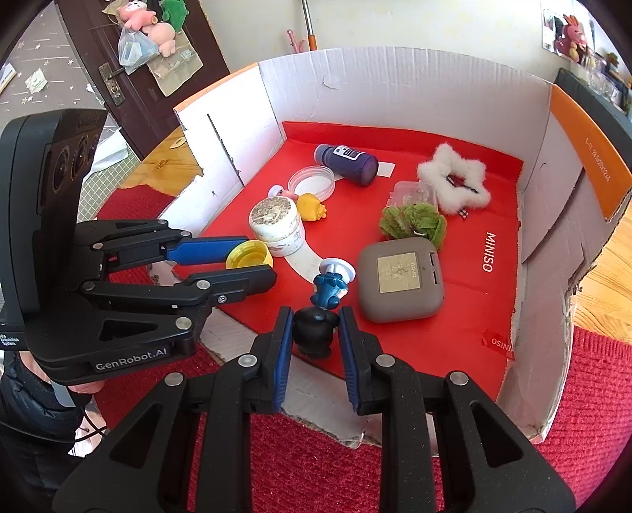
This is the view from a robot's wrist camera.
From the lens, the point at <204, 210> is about 21.5 centimetres away.
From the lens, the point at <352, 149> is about 19.3 centimetres away.
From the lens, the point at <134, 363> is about 6.8 centimetres away.
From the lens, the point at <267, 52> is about 103.6 centimetres away.
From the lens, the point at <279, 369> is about 7.5 centimetres away.
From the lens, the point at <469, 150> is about 16.9 centimetres away.
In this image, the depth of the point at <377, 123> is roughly 20.4 centimetres.
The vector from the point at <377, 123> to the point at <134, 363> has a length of 25.1 centimetres.
